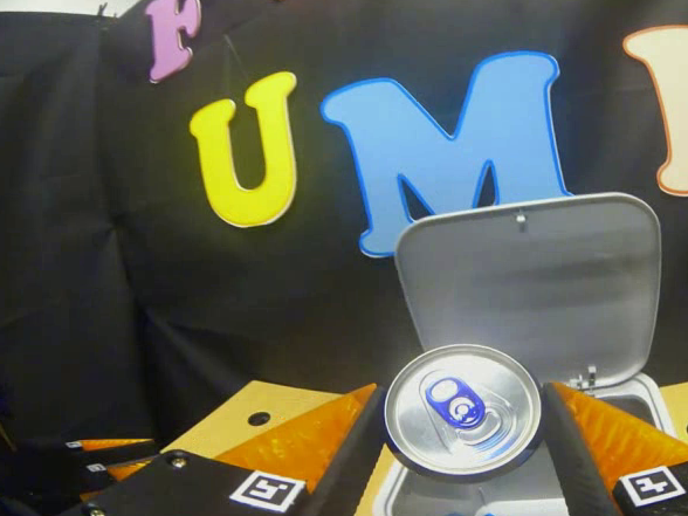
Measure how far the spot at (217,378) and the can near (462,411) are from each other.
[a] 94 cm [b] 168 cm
[a]

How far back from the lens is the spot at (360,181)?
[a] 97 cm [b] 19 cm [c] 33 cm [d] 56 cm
[d]

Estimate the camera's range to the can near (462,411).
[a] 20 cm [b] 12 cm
[b]

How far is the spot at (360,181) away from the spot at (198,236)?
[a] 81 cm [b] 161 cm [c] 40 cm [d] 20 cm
[c]

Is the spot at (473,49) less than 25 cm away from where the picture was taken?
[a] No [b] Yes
[a]

